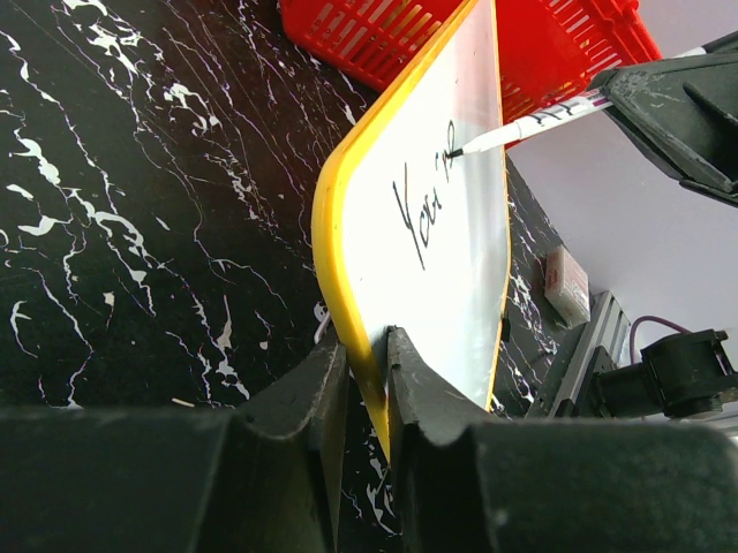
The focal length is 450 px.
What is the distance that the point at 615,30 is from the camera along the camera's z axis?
18.32 inches

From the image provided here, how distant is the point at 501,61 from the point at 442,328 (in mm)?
421

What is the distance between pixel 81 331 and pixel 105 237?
0.055 meters

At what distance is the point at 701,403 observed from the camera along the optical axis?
47.0 cm

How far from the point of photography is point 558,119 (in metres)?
0.218

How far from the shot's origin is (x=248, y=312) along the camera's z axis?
28.2cm

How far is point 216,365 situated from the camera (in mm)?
253

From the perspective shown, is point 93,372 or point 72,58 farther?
point 72,58

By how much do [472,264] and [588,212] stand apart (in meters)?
0.602

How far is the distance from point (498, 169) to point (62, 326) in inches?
12.17

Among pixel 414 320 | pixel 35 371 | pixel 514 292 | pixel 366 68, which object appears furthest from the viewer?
pixel 514 292

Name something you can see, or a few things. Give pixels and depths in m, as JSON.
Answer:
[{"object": "marker", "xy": [542, 115], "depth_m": 0.217}]

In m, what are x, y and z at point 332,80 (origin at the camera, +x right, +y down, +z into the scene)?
(-0.041, -0.214, 0.477)

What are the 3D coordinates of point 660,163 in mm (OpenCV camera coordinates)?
(149, -61, 229)

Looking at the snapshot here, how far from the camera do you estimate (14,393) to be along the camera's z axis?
187 mm

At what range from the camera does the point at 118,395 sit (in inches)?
8.38

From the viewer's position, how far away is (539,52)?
1.646 feet

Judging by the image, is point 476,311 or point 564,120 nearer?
point 564,120
